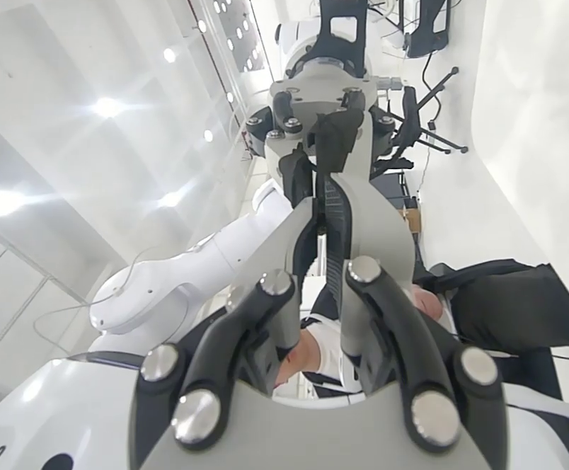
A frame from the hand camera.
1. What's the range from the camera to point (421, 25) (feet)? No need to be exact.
7ft
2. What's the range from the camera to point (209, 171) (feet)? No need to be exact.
17ft
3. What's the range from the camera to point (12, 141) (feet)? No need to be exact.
11ft
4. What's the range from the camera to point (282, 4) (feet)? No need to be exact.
15ft
